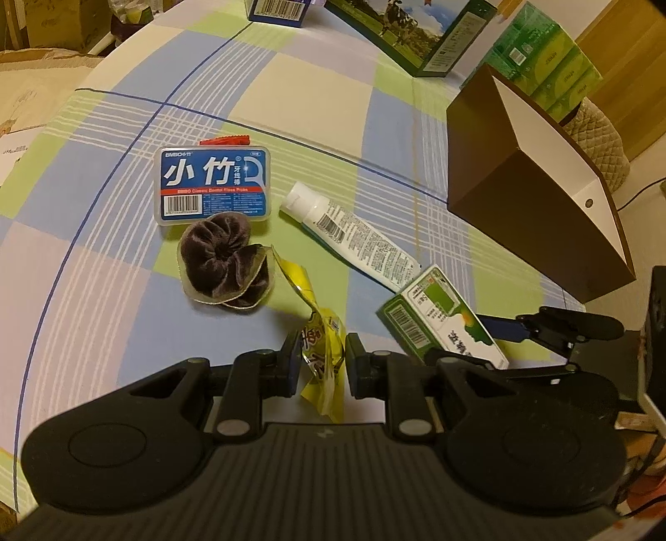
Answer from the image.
I'm trying to tell which is farther from the camera, point (75, 397) or point (260, 9).
A: point (260, 9) B: point (75, 397)
A

Between point (432, 319) and point (579, 222), which is nearer the lens?
A: point (579, 222) B: point (432, 319)
B

What's the camera depth reading for point (100, 116)?
A: 10 cm B: 15 cm C: 23 cm
C

How far from the camera would you say point (229, 127) is?
A: 28 cm B: 16 cm C: 9 cm D: 5 cm
A

Distance from camera to point (315, 348): does it exceed 10 cm?
A: No B: Yes
B

Please give distance of point (432, 319) from point (229, 127).
A: 26 cm B: 114 cm C: 54 cm D: 12 cm
A

How far does point (260, 9) sit from point (315, 348)?
A: 50 cm B: 33 cm
A

If I drew a straight line from point (579, 222) to point (75, 397), how long would it be?
A: 213 cm B: 24 cm C: 103 cm D: 50 cm
D

